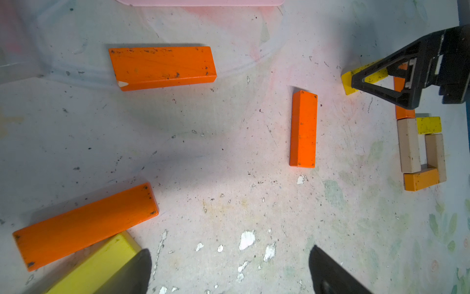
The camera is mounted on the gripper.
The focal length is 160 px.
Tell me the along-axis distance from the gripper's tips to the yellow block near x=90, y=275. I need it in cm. 1.3 cm or so.
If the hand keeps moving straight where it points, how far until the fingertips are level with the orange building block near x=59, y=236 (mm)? About 22 mm along the axis.
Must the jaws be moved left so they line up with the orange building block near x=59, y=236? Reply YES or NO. YES
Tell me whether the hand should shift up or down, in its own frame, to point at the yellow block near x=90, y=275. Move down.
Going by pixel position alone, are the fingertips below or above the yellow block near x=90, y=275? The fingertips appear above the yellow block near x=90, y=275 in the frame.
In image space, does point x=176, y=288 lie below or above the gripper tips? In the 2D image, point x=176, y=288 is below the gripper tips.
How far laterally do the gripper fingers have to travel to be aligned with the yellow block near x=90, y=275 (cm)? Close to 10.8 cm left.
